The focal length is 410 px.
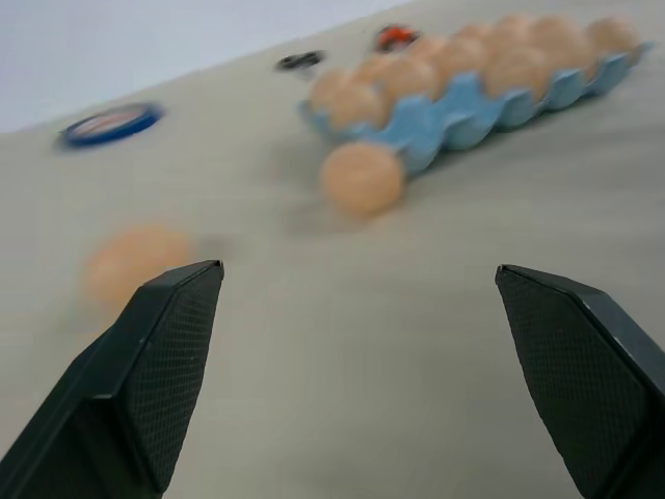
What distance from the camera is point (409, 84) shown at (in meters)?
0.276

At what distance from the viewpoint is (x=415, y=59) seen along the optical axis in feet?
0.933

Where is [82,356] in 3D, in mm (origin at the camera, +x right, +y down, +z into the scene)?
(-38, 16, 62)

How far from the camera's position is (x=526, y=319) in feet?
0.289

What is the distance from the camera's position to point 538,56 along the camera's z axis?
281mm

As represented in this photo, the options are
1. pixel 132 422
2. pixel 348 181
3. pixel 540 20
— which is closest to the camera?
pixel 132 422

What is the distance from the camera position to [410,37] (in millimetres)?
559

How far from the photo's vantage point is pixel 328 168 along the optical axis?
0.225 meters

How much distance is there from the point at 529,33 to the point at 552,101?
58 millimetres

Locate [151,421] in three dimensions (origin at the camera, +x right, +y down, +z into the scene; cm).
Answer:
(-2.8, 2.7, 6.3)

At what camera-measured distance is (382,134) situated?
26.3 centimetres

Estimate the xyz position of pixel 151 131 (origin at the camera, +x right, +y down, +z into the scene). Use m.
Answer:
(-0.212, -0.141, 0.479)

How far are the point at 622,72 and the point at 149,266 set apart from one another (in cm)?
34.0

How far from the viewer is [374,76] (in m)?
0.295

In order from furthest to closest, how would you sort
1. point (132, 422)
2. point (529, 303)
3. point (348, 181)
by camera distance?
point (348, 181)
point (529, 303)
point (132, 422)

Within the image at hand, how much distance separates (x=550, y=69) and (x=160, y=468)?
32.4cm

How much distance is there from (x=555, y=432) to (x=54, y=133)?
670 millimetres

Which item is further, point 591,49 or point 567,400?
point 591,49

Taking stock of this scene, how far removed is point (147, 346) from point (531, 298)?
0.245 feet

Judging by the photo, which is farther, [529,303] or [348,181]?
[348,181]

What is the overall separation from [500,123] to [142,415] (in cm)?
28.3

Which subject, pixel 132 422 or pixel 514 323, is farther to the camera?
pixel 514 323

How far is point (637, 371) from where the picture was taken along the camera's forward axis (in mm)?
59
